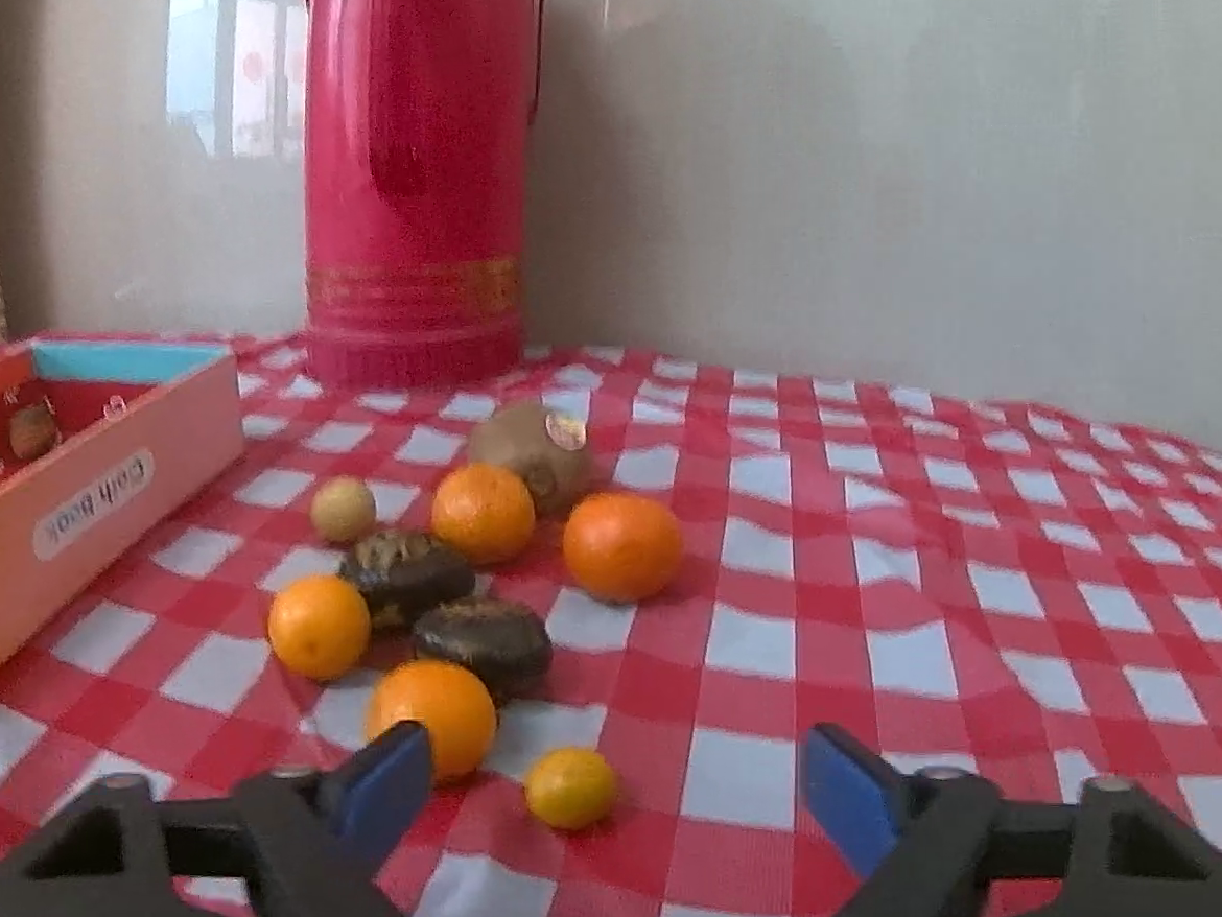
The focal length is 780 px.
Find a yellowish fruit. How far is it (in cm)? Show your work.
Position in the image: (568, 788)
Edge pixels: (537, 817), (605, 759)
Span in pixels = √((605 - 537)² + (817 - 759)²) = 89 px
Actual span ≈ 2.2 cm
Depth = focal length · actual span / span in pixels = 780 · 2.2 / 89 = 19.3 cm
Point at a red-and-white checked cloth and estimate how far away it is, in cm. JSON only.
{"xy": [1038, 598], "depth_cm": 29.2}
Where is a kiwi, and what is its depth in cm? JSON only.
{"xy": [527, 439], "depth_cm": 30.6}
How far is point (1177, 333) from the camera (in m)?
0.481
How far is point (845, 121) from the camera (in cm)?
46.4
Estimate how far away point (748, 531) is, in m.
0.322
